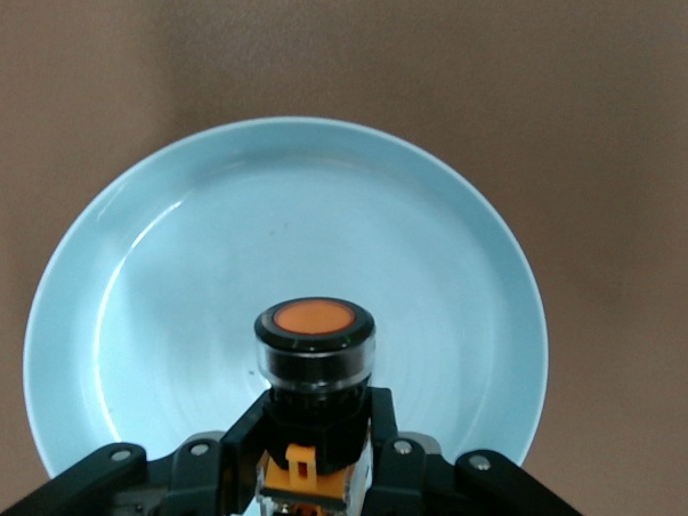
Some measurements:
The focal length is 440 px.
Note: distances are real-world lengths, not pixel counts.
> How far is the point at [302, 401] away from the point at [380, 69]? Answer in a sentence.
I get 119 mm.
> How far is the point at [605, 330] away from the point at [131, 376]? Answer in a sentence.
I get 194 mm.
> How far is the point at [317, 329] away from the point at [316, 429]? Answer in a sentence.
I get 28 mm.
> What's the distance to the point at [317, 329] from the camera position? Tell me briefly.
About 130 mm from the camera.
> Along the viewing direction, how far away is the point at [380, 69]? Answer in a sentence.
The depth is 163 mm.
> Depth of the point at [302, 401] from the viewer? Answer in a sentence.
It's 128 mm away.
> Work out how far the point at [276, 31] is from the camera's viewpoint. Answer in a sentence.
That's 157 mm.
